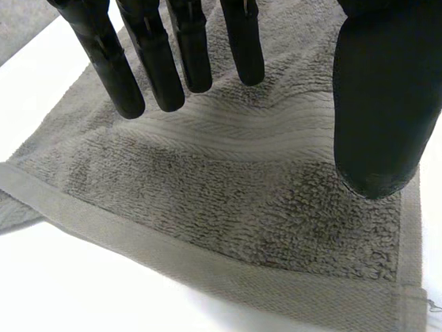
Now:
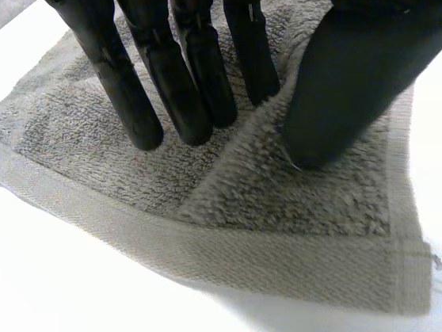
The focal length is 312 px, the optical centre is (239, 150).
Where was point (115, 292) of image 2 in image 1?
[159, 325]
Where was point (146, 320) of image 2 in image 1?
out of view
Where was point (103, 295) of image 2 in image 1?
[149, 327]
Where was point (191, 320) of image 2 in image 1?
out of view
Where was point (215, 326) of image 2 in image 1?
out of view
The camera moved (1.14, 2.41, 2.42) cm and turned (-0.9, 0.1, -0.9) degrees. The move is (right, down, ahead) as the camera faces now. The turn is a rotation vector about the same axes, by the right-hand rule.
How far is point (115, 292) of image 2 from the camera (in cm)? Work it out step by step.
Match in image 1: (159, 325)
Lens distortion: small
With the camera's turn undone = (159, 325) rotated by (0.9, -0.1, 0.9) degrees = (156, 317)
Shift in x = 156 − 115 = 41 px
Pixels from centre = 156 − 239 = -83 px
Depth = (focal length × move right − pixels from centre × move ahead) / shift = (312 × 1.14 − (-83) × 2.42) / 41 = (355.68 − (-200.86)) / 41 = 556.54 / 41 = 13.6 cm
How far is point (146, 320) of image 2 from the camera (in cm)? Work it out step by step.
Match in image 1: out of view, so can't triangulate
Depth ≈ 12.3 cm
